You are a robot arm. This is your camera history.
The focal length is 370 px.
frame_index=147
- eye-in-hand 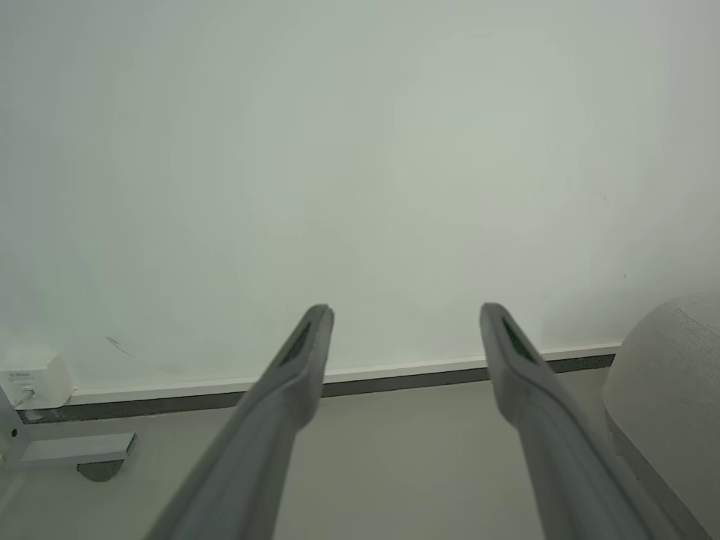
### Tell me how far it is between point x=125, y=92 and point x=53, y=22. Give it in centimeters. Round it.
A string stretched from point x=125, y=92 to point x=53, y=22 would measure 11 cm.

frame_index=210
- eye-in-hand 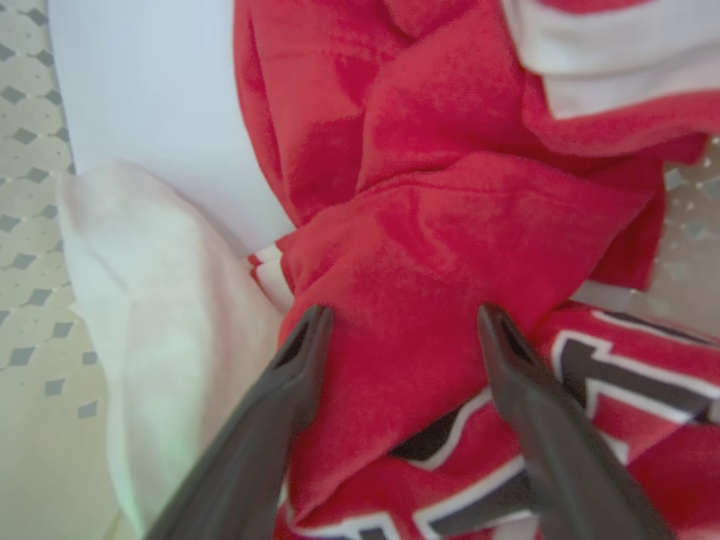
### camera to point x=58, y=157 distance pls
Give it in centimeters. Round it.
Point x=58, y=157 lies at roughly 15 cm from the camera.

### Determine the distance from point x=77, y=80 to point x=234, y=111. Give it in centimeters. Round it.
A string stretched from point x=77, y=80 to point x=234, y=111 would measure 6 cm.

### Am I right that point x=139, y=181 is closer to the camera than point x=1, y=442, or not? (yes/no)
no

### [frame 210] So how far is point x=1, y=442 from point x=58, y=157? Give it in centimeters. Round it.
The distance from point x=1, y=442 to point x=58, y=157 is 10 cm.

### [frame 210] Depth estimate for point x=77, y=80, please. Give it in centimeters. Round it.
Point x=77, y=80 sits 15 cm from the camera.

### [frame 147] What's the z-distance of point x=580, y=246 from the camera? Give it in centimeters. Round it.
The estimated depth of point x=580, y=246 from the camera is 70 cm.

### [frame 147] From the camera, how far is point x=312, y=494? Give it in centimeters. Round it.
From where the picture was taken, point x=312, y=494 is about 60 cm away.

